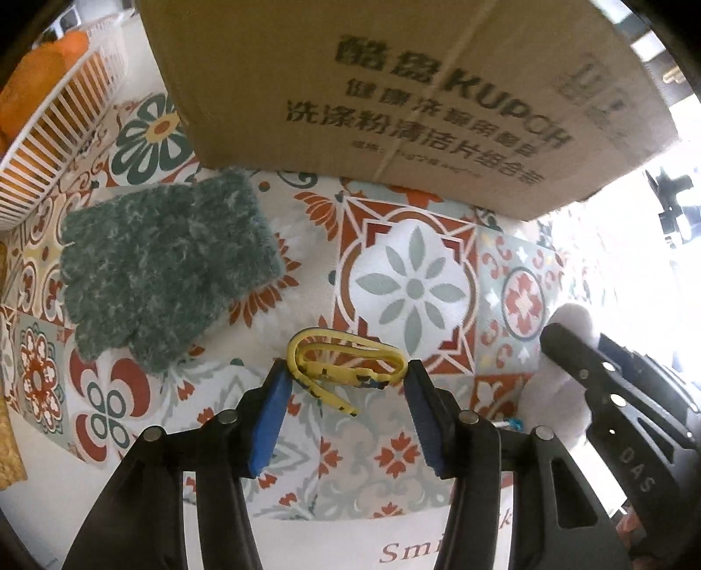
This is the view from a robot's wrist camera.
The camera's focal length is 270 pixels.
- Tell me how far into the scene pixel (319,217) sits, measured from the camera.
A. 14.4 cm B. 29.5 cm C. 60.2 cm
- A
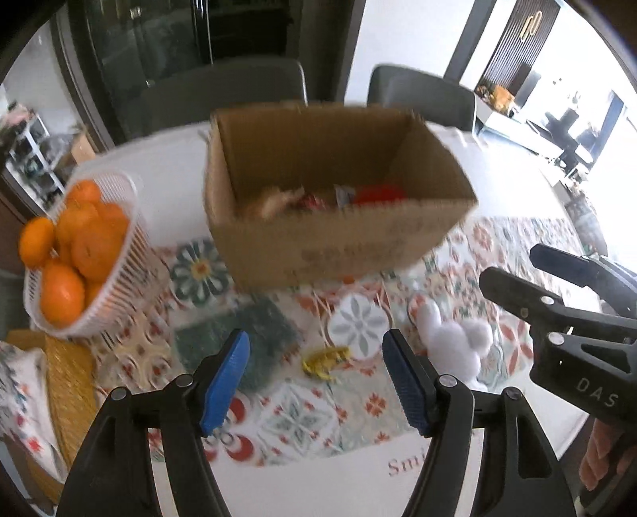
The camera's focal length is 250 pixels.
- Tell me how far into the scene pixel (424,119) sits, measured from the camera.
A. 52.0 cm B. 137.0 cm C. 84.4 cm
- A
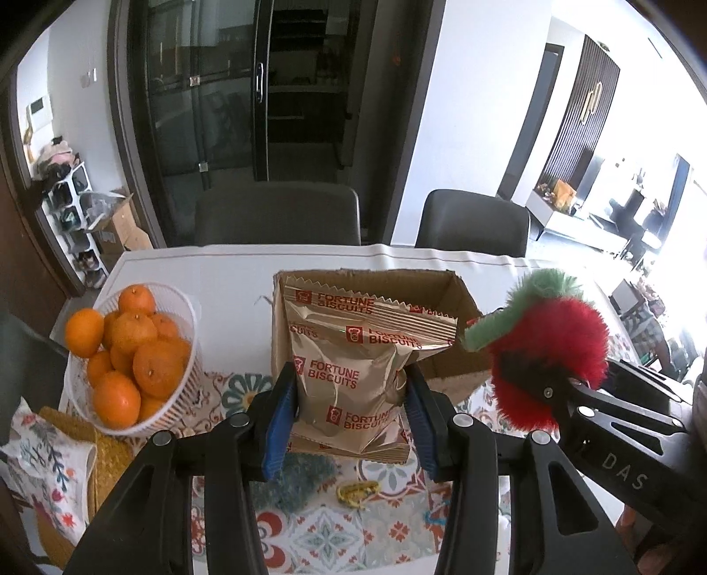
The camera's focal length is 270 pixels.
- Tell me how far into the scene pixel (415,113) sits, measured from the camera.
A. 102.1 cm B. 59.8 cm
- A
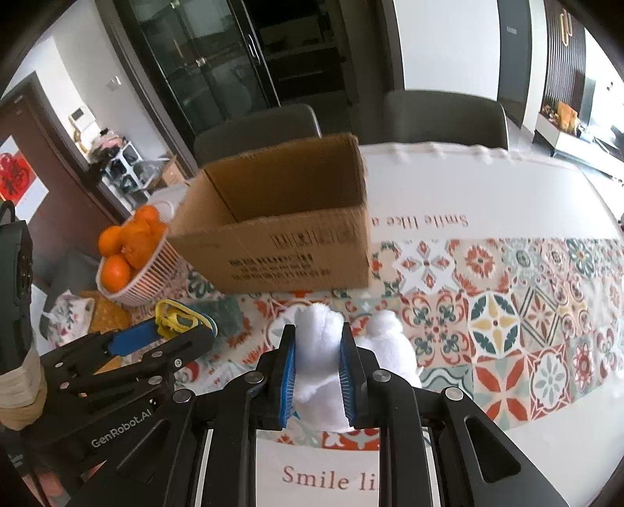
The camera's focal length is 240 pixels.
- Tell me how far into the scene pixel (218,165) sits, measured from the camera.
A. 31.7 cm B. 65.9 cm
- A
